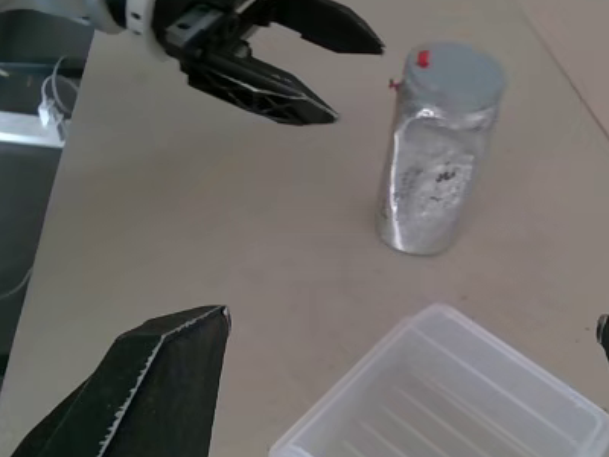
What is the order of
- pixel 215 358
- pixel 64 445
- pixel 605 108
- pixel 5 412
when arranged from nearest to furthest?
pixel 64 445
pixel 215 358
pixel 5 412
pixel 605 108

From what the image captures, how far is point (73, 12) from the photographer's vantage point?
0.326 m

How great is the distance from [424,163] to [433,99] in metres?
0.037

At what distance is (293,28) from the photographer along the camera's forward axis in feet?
1.214

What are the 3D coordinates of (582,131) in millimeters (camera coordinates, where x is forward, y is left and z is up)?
(477, -228, 80)

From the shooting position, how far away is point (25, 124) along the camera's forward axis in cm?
138.5

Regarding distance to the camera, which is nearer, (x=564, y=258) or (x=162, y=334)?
(x=162, y=334)

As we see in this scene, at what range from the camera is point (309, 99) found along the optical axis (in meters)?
0.312

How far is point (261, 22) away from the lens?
0.358 metres

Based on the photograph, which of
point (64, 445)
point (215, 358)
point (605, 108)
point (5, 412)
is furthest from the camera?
point (605, 108)

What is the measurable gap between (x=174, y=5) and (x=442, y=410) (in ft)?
0.792

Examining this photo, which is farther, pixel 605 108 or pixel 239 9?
pixel 605 108

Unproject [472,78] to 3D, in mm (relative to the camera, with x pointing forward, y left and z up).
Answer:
(293, -83, 74)

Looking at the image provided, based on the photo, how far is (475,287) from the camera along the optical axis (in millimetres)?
344

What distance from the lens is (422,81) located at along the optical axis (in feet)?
0.955

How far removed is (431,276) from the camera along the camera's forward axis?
348 mm

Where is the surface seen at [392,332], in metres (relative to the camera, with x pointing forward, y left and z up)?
(0.303, -0.045, -0.054)

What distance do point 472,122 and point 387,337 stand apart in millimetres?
115

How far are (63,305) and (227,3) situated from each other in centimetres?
17.5

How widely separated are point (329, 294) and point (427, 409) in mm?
84

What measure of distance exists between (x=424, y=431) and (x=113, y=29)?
26.2 cm

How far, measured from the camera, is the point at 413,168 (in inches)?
12.48

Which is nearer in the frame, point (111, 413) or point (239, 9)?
point (111, 413)
